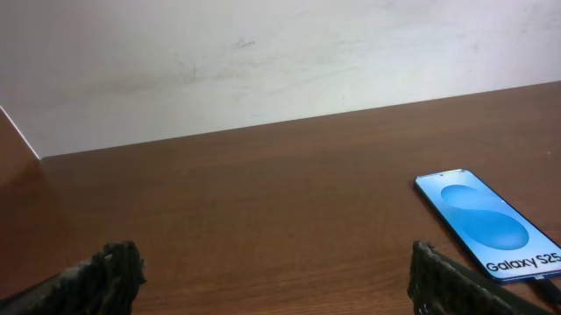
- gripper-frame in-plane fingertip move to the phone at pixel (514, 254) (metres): 0.217 right, then 0.123 down
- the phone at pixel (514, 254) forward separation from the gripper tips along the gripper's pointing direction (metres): 0.125
